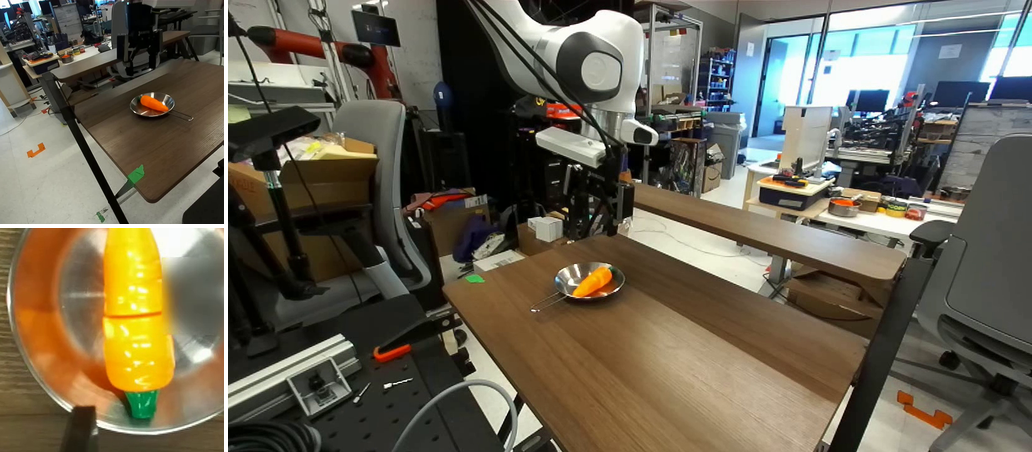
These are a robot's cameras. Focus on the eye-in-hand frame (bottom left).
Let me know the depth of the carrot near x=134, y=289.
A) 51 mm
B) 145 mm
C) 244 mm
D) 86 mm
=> C
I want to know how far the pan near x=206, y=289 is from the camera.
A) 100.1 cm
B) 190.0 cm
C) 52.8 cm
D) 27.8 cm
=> D
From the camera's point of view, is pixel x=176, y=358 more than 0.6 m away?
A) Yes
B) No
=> B
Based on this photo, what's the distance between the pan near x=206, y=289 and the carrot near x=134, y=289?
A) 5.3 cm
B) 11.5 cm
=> A
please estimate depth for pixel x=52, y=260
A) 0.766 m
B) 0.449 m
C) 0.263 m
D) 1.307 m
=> C
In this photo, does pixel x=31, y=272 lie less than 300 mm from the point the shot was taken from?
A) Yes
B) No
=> A
